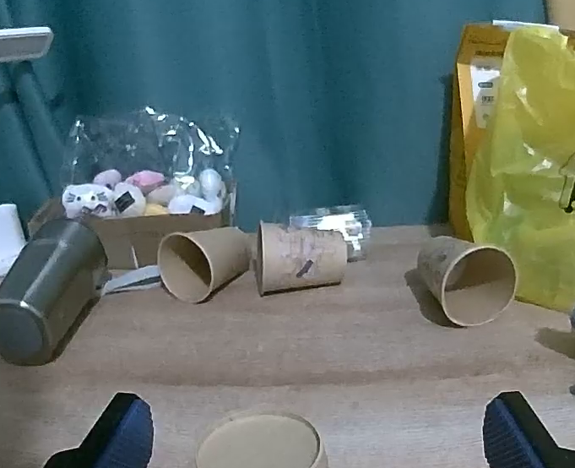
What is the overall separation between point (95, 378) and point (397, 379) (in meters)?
0.238

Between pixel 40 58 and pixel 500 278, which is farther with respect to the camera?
pixel 40 58

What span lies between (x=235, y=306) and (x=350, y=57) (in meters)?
0.330

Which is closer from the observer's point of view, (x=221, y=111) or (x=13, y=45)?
(x=13, y=45)

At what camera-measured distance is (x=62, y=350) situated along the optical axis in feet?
1.441

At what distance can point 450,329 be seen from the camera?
0.421 m

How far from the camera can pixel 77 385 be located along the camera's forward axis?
0.384 metres

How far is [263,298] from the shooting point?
0.511 m

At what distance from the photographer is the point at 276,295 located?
0.518m

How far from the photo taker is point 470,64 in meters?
0.539

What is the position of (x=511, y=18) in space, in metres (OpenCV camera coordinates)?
(0.281, -0.280, 0.582)

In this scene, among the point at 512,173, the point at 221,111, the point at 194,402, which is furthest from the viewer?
the point at 221,111

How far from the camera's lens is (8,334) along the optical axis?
0.397 metres

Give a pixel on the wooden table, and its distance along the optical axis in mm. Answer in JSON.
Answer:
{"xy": [409, 346], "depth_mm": 403}

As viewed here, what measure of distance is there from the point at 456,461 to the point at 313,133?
0.488 metres

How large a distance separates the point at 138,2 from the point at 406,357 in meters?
0.525

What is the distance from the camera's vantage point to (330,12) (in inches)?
23.66

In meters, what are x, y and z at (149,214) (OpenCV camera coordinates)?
(-0.159, -0.023, 0.587)

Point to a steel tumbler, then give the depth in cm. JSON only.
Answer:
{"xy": [42, 291], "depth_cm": 41.4}
